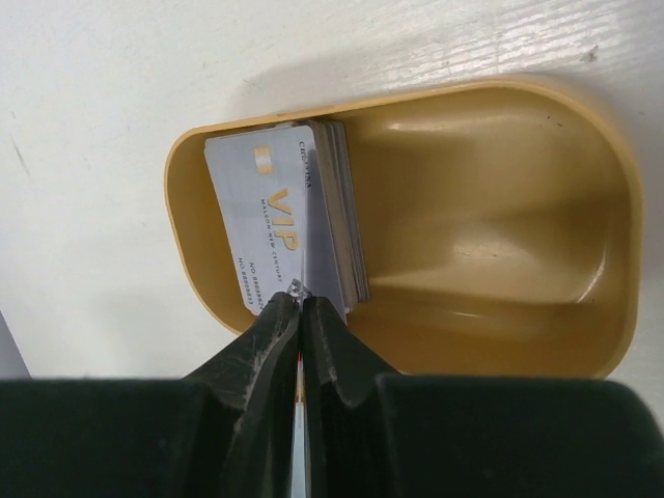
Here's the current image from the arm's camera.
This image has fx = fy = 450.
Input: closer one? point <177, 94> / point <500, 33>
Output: Point <500, 33>
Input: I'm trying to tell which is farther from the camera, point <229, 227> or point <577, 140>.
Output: Point <229, 227>
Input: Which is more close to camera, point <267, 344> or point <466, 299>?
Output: Point <267, 344>
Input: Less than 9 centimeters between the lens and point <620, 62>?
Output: No
